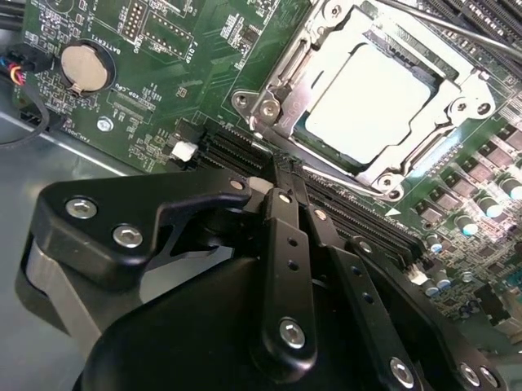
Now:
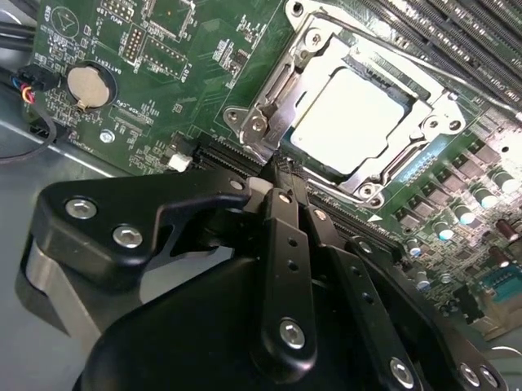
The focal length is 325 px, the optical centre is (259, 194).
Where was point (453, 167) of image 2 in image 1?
[480, 155]
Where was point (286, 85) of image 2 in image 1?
[301, 64]
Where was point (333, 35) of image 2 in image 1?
[355, 7]
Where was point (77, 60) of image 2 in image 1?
[72, 39]
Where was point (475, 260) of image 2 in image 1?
[499, 257]
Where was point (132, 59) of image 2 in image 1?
[132, 38]
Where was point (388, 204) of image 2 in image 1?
[408, 197]
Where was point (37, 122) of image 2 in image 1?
[29, 108]
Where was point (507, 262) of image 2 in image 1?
out of view
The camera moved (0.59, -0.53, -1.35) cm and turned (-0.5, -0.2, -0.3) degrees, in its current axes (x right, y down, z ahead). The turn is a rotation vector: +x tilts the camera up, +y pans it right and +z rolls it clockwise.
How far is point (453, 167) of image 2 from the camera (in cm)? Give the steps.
In image 1: (480, 155)
Lens distortion: small
Without the rotation = (480, 155) rotated by (0.5, 0.2, 0.3) degrees = (482, 153)
Shift in x = 482 - 453 = 29 px
Pixels from centre = 482 - 259 = 223 px
Depth = (focal length * move right - pixels from centre * move ahead) / shift = (325 * 0.59 - 223 * (-1.35)) / 29 = (191.75 - (-301.05)) / 29 = 492.8 / 29 = 17.0 cm
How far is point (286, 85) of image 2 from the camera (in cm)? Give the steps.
In image 1: (301, 64)
Lens distortion: small
Without the rotation = (301, 64) rotated by (0.5, 0.2, 0.3) degrees = (303, 61)
Shift in y = 61 - 85 = -24 px
Pixels from centre = 61 - 194 = -133 px
Depth = (focal length * move down - pixels from centre * move ahead) / shift = (325 * (-0.53) - (-133) * (-1.35)) / (-24) = (-172.25 - 179.55) / (-24) = -351.8 / (-24) = 14.7 cm
